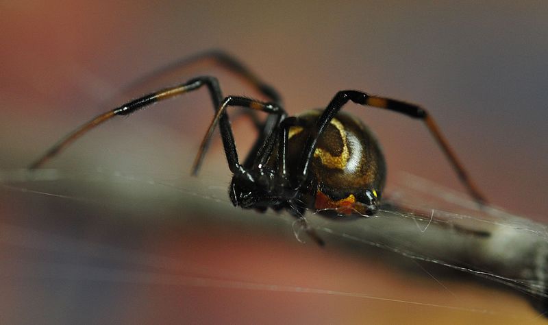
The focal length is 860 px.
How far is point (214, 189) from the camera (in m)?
0.064
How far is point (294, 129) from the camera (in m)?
0.054
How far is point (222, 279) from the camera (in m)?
0.071
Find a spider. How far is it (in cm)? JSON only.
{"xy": [290, 147], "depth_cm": 5.4}
